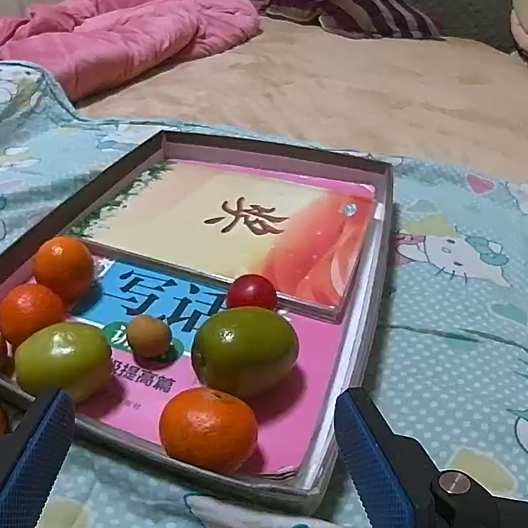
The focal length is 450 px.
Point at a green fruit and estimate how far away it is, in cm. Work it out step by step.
Location: (246, 347)
Edges: (196, 333), (292, 366)
Span in the image = √((292 - 196)² + (366 - 333)²) = 102 px
True span ≈ 4.7 cm
Distance = focal length × true span / span in the image = 450 × 4.7 / 102 = 20.7 cm
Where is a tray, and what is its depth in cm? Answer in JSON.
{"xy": [334, 347], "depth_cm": 23.8}
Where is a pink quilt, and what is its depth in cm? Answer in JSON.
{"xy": [106, 35], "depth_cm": 71.7}
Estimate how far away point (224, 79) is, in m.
0.703
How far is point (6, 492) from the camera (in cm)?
7.2
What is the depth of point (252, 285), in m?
0.245
